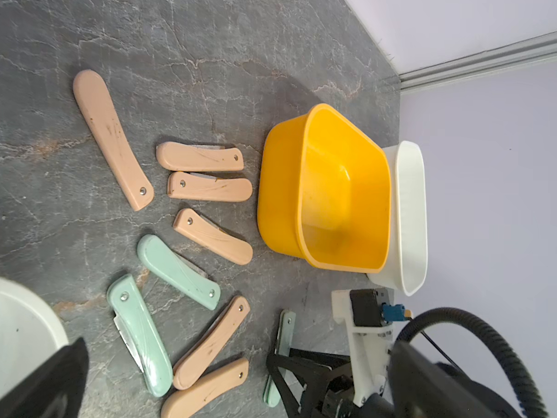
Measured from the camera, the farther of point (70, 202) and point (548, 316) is point (548, 316).
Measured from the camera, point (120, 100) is 21.8 centimetres away.
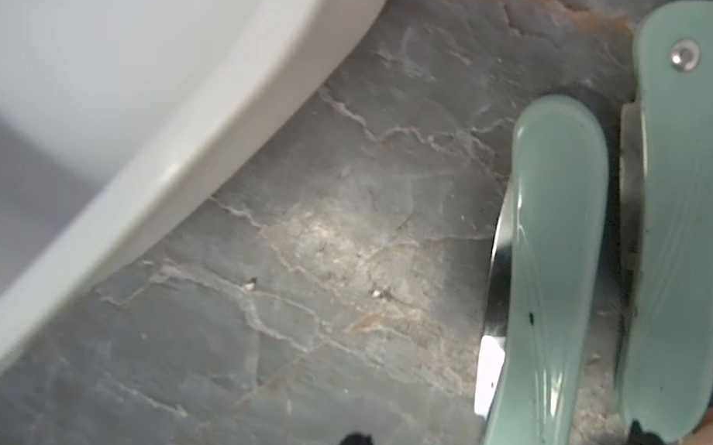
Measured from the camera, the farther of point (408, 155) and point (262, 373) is point (262, 373).
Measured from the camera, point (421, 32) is 11.7 centimetres away.
